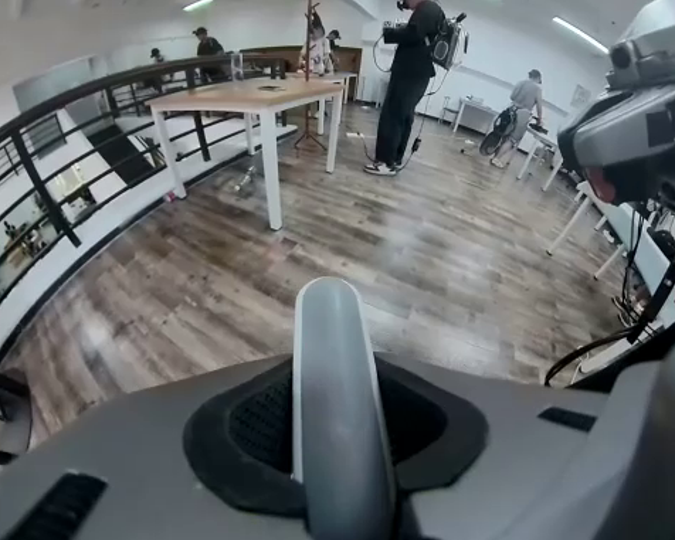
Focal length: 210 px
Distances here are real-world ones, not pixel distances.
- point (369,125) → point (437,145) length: 1.17 m
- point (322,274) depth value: 1.11 m
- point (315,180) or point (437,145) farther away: Point (437,145)
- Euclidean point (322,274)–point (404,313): 0.46 m
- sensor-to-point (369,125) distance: 3.11 m
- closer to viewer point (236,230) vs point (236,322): Point (236,322)
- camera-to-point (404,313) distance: 1.01 m
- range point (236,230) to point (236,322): 0.62 m
